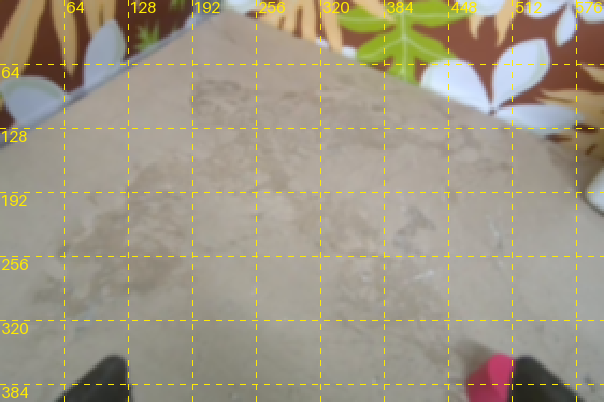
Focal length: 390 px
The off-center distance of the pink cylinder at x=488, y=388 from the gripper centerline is 112 mm to the right.
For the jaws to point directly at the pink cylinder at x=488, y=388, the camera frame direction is down.
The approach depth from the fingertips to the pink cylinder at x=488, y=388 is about 99 mm.
